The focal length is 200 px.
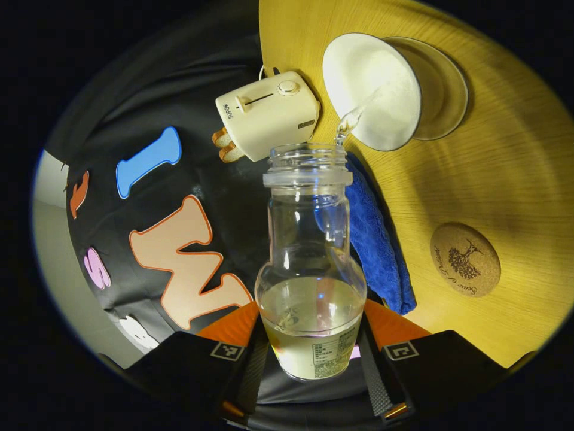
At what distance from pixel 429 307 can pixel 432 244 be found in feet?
0.61

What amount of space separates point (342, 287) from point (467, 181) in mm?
136

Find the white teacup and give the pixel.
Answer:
[371, 90]

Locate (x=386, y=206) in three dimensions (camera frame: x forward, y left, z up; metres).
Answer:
(0.265, -0.151, 0.016)

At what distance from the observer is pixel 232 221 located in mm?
516

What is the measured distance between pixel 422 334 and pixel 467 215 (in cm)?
12.6

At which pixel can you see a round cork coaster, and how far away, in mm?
(465, 260), 129 mm

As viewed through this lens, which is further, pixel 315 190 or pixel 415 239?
pixel 415 239

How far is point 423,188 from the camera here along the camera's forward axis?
162 millimetres

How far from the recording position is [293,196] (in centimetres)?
8.3

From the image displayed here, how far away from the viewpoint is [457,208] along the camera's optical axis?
12.3cm

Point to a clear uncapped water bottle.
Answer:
(311, 263)

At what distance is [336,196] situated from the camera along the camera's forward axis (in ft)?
0.28

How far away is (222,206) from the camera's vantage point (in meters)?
0.52

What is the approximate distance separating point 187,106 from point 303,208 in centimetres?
70.3

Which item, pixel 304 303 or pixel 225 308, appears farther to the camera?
pixel 225 308

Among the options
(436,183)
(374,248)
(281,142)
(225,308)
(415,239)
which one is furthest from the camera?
(225,308)

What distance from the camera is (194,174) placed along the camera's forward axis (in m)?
0.52

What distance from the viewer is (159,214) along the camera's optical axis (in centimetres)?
49.4

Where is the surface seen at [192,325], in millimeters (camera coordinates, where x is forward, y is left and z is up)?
(469, 321, -389)
